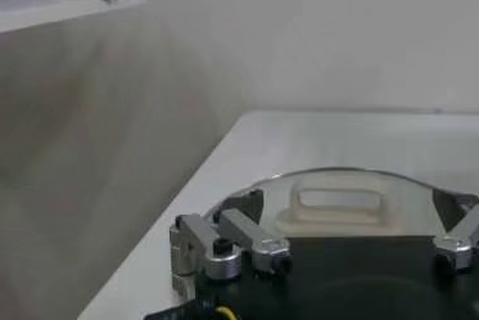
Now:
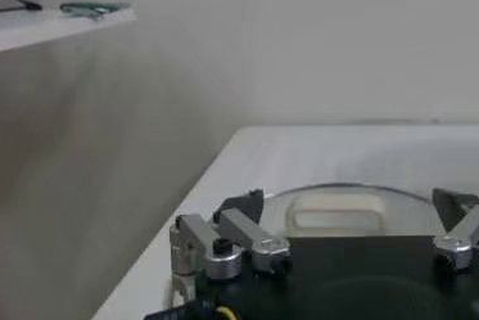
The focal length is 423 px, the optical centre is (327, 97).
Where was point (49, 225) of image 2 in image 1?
[57, 202]
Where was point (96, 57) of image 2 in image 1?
[106, 39]
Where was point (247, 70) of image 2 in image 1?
[253, 55]
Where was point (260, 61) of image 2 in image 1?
[266, 47]
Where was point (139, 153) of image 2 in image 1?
[146, 134]
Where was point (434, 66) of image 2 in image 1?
[438, 56]
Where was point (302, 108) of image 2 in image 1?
[307, 95]
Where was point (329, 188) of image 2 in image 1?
[332, 171]
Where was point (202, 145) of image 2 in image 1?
[207, 129]
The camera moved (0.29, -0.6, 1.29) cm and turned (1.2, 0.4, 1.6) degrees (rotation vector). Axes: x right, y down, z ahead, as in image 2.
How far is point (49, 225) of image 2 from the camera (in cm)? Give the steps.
Match in image 1: (57, 202)
Lens distortion: small
Corrected for the turn = (57, 202) rotated by (-1.2, -0.4, -1.6) degrees = (54, 220)
Parallax in x = 54 - 49 = 5 px, too small to triangulate
Estimated depth: about 81.4 cm
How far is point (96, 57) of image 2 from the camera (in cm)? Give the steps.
Match in image 1: (106, 39)
Lens distortion: small
Corrected for the turn = (106, 39) rotated by (-1.2, -0.4, -1.6) degrees = (101, 54)
Parallax in x = 101 - 96 = 5 px, too small to triangulate
Estimated depth: about 71.2 cm
